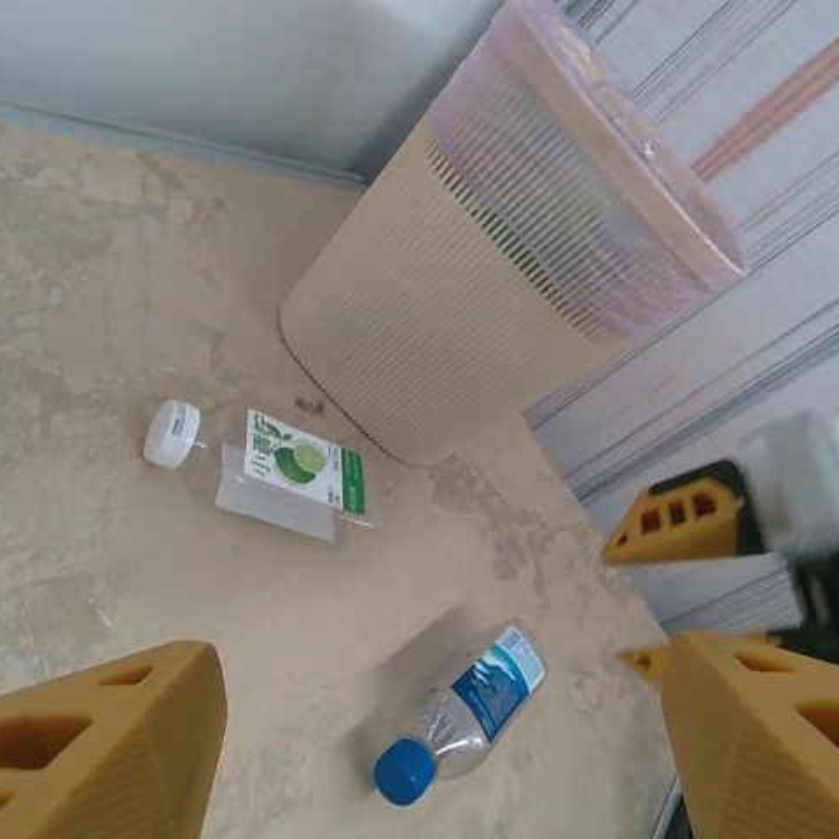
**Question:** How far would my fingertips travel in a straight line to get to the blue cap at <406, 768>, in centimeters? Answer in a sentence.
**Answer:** The gap between the jaw tips and the blue cap at <406, 768> is about 32.3 centimetres.

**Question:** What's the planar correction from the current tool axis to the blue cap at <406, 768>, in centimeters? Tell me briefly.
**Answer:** Go 1.6 centimetres to the left and 26.7 centimetres down.

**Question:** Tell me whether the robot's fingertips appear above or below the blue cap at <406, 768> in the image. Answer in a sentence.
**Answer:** In the image, the robot's fingertips are above the blue cap at <406, 768>.

